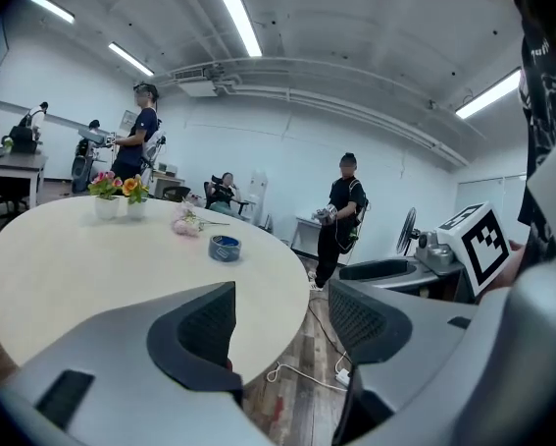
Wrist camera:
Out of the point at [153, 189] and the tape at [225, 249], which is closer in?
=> The tape at [225, 249]
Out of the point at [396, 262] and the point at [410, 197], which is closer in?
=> The point at [396, 262]
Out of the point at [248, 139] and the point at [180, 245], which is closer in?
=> The point at [180, 245]
